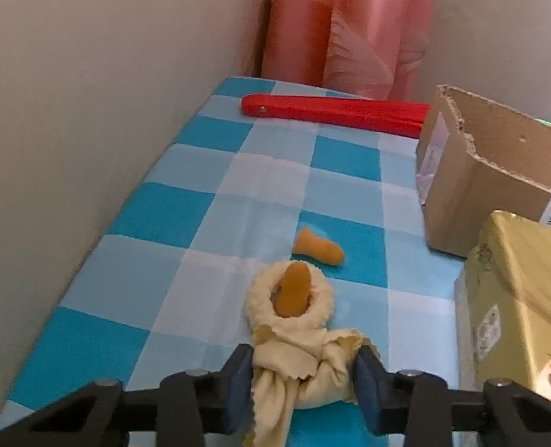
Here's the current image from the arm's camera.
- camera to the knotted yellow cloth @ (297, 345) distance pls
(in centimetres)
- 14.2 cm.
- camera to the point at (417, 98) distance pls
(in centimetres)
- 105.9 cm.
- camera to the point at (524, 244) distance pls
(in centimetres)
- 16.2 cm.
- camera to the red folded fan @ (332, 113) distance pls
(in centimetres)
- 36.7 cm.
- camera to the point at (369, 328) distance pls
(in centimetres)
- 19.3 cm.
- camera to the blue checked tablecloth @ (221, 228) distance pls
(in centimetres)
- 24.0 cm.
